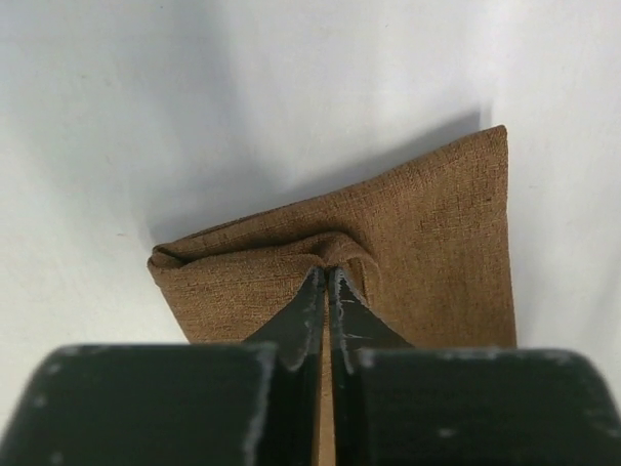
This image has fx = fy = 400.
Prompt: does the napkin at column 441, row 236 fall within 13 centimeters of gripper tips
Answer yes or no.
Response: yes

